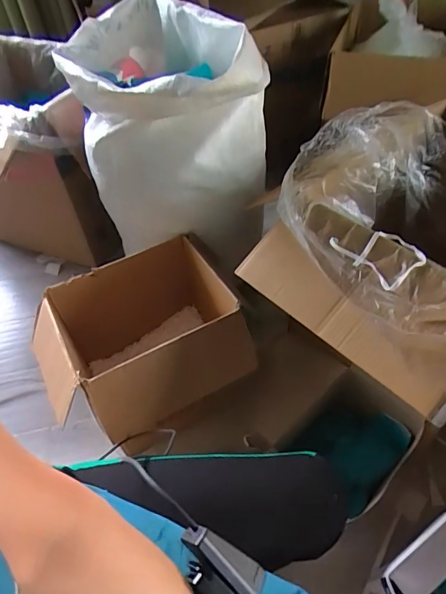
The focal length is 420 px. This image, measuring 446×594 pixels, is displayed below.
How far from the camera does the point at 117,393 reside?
819 mm

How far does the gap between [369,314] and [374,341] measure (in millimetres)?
45

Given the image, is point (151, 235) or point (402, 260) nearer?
point (402, 260)

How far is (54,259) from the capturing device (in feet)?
5.215

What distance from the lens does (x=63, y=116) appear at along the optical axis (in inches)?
42.09

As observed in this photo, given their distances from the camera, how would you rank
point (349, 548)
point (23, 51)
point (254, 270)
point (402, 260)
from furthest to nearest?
point (23, 51) → point (349, 548) → point (254, 270) → point (402, 260)

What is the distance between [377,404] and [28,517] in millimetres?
852

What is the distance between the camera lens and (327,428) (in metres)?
1.000

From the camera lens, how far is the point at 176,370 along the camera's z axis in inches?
34.25

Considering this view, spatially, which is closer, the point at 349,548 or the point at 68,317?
the point at 349,548

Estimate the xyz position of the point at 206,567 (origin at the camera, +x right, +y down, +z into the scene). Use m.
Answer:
(-0.012, 0.205, 0.320)

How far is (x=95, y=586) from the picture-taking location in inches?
10.88

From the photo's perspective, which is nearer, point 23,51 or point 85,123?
point 85,123

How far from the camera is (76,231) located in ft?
4.645

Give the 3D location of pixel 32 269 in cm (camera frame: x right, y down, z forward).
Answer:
(-72.2, -10.6, 160.0)

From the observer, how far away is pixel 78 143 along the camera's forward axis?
43.70 inches

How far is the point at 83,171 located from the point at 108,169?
176 mm

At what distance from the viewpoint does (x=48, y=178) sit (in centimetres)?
125.8

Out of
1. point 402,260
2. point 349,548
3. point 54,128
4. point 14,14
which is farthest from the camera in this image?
point 14,14

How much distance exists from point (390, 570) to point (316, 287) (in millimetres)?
509

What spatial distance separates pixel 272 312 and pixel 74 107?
2.309 ft

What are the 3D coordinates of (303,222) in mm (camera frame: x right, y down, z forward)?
(143, -132, 746)

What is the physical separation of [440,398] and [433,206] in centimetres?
53.5
